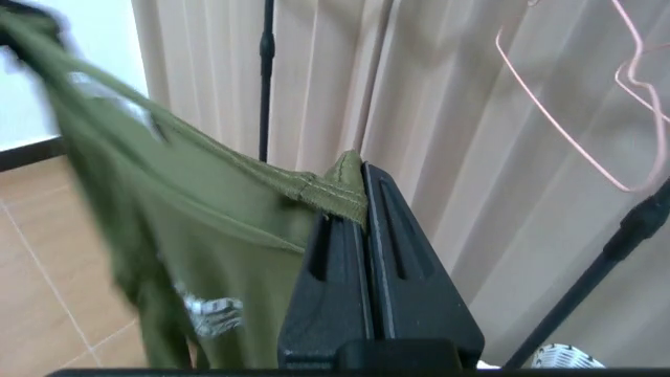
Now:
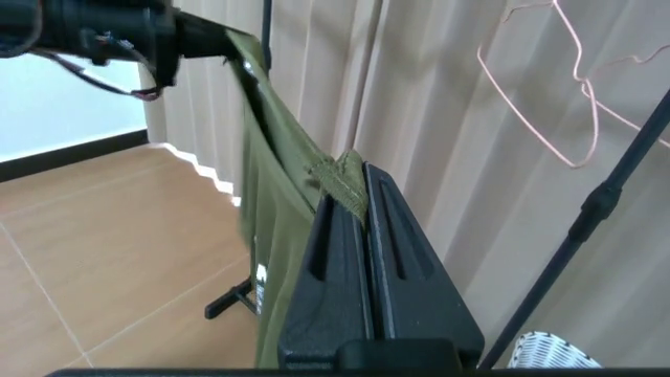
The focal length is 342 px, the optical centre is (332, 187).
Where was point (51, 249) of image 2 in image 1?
[57, 240]
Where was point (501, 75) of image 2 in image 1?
[527, 66]
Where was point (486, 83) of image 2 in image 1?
[510, 73]
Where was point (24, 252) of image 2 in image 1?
[30, 243]
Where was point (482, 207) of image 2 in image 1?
[499, 207]
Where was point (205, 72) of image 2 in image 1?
[208, 57]
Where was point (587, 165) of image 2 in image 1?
[621, 166]
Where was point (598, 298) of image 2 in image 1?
[622, 306]
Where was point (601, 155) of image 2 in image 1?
[638, 155]
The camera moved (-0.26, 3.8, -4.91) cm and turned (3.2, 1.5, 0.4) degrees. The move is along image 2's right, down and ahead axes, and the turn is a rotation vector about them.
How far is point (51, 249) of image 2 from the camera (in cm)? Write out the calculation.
In image 1: (57, 240)
Lens distortion: small
Corrected for the turn = (57, 240) rotated by (-3.2, -1.5, -0.4) degrees = (39, 263)
Parallax in y = 263 − 249 = 14 px
Pixels from centre = 263 − 187 = 76 px
Depth = (focal length × move down − pixels from centre × move ahead) / parallax = (342 × 3.8 − 76 × (-4.91)) / 14 = (1299.6 − (-373.16)) / 14 = 1672.76 / 14 = 119.5 cm
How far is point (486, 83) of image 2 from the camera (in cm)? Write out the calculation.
In image 1: (510, 73)
Lens distortion: small
Corrected for the turn = (510, 73) rotated by (-3.2, -1.5, -0.4) degrees = (495, 94)
Parallax in y = 94 − 83 = 11 px
Pixels from centre = 94 − 187 = -93 px
Depth = (focal length × move down − pixels from centre × move ahead) / parallax = (342 × 3.8 − (-93) × (-4.91)) / 11 = (1299.6 − 456.63) / 11 = 842.97 / 11 = 76.6 cm
